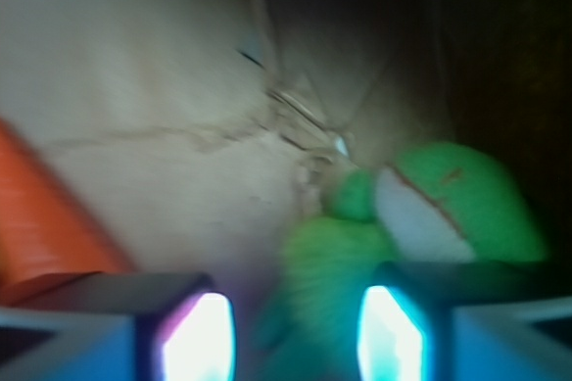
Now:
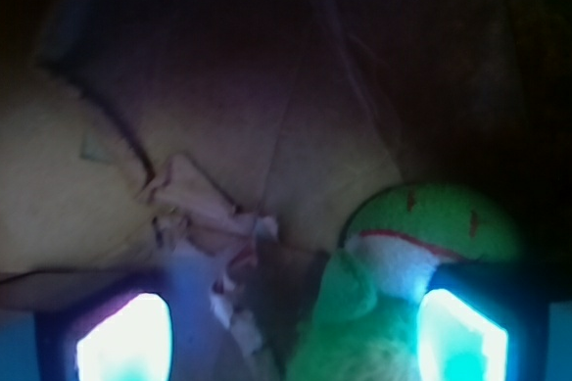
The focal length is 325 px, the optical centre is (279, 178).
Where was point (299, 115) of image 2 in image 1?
[392, 74]
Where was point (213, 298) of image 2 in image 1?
[292, 178]
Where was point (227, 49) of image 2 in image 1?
[358, 14]
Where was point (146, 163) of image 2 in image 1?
[281, 67]
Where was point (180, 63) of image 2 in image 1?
[324, 12]
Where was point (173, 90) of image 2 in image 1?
[314, 28]
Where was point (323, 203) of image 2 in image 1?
[390, 142]
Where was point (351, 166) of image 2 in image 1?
[418, 123]
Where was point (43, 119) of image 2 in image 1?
[222, 17]
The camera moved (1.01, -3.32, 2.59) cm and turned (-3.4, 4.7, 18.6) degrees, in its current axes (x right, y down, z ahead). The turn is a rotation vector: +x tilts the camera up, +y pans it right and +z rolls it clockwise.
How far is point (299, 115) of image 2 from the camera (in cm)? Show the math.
Same point in image 1: (392, 74)
Lens distortion: small
With the camera's turn undone = (392, 74) rotated by (3.4, -4.7, -18.6) degrees = (324, 28)
Shift in y = 28 - 115 = -87 px
Pixels from centre = 28 - 178 = -150 px
Depth = (focal length × move down - pixels from centre × move ahead) / shift = (325 × (-3.32) - (-150) × 2.59) / (-87) = (-1079 - (-388.5)) / (-87) = -690.5 / (-87) = 7.9 cm
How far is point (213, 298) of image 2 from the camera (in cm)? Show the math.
Same point in image 1: (292, 178)
Lens distortion: small
With the camera's turn undone = (292, 178) rotated by (3.4, -4.7, -18.6) degrees = (262, 159)
Shift in y = 159 - 298 = -139 px
Pixels from centre = 159 - 178 = -19 px
Depth = (focal length × move down - pixels from centre × move ahead) / shift = (325 × (-3.32) - (-19) × 2.59) / (-139) = (-1079 - (-49.21)) / (-139) = -1029.79 / (-139) = 7.4 cm
